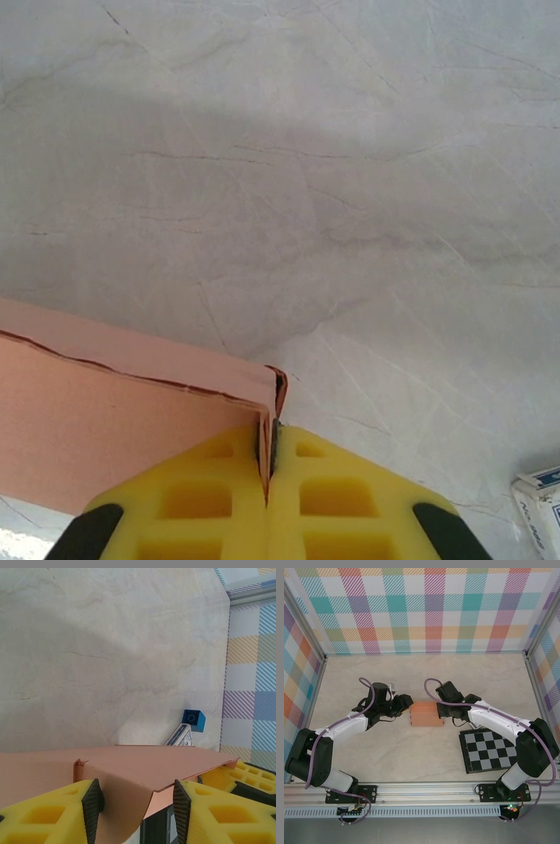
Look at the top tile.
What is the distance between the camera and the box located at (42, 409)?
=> I'd say 10.1 cm.
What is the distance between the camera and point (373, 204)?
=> I'd say 21.4 cm.
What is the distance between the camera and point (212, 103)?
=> I'd say 22.1 cm.
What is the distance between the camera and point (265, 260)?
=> I'd say 21.0 cm.
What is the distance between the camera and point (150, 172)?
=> I'd say 21.6 cm.
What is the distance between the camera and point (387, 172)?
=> I'd say 21.6 cm.
